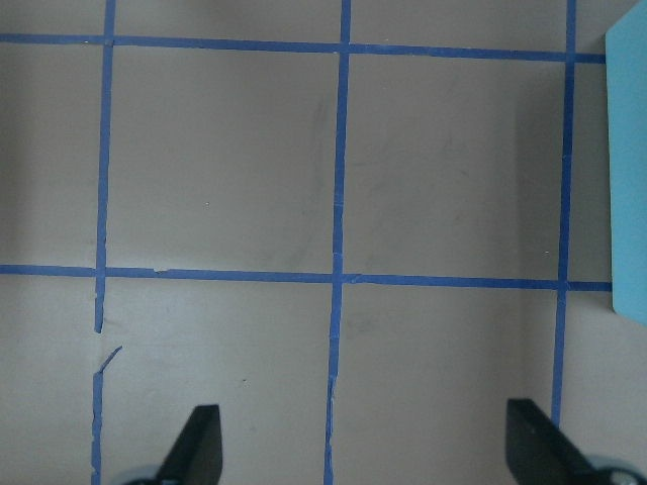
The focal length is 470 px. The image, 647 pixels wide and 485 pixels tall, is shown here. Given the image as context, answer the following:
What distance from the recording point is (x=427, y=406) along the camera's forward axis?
1.634 feet

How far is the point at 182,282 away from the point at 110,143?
0.528 feet

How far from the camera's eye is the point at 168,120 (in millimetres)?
486

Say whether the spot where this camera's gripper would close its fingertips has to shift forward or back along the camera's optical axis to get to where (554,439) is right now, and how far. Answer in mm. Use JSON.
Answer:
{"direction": "back", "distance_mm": 42}

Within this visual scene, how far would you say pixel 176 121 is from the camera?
486 millimetres

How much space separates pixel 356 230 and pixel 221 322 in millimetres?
171

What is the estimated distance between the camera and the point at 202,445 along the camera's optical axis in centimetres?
12.5

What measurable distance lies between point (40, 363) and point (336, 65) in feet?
1.44

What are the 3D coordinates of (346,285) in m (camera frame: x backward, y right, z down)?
(-0.493, 0.022, 0.045)

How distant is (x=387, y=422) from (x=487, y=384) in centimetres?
11.4

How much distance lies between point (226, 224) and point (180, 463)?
0.39m

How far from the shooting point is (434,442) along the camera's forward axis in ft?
1.64

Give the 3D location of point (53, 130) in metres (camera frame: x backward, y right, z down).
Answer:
(-0.484, -0.281, -0.116)

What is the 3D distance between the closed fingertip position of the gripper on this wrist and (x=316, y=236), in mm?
338

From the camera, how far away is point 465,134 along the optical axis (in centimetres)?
49.0

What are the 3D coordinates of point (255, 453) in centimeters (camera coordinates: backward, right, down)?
(-49.7, -7.4, 22.3)

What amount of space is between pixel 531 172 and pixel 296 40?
0.918 feet

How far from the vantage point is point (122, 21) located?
48.2 centimetres

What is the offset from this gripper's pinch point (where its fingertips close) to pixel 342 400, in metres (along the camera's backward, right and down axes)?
(-0.336, 0.006, 0.109)

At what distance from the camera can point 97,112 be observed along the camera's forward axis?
1.589 feet

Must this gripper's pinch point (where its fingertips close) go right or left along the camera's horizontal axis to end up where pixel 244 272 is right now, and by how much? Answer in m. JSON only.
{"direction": "left", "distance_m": 0.097}

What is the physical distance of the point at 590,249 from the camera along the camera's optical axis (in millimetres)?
496
